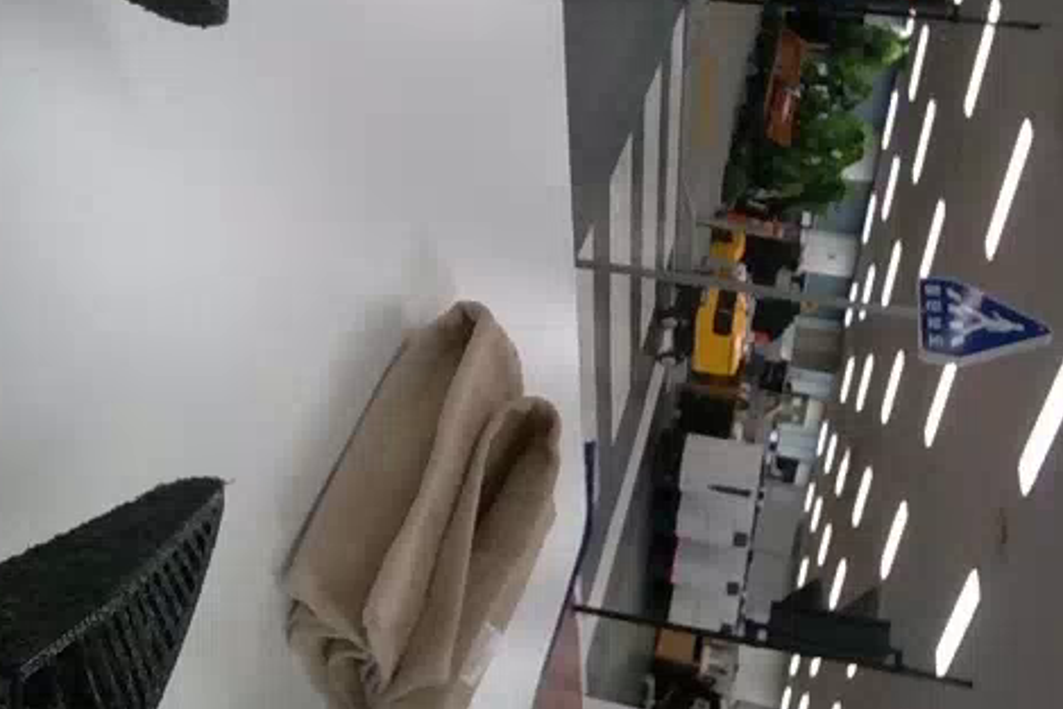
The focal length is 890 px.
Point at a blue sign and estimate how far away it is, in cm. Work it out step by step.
Pixel: (975, 322)
Edges: (919, 320), (1039, 320)
Apparent size = 1039 - 919 = 120 px
Physical size ~ 45.0 cm
Distance from the camera = focal length * physical size / apparent size = 890 * 45.0 / 120 = 333.8 cm
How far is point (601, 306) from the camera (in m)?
5.20
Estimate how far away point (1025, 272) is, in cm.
622.7
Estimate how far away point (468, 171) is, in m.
0.50
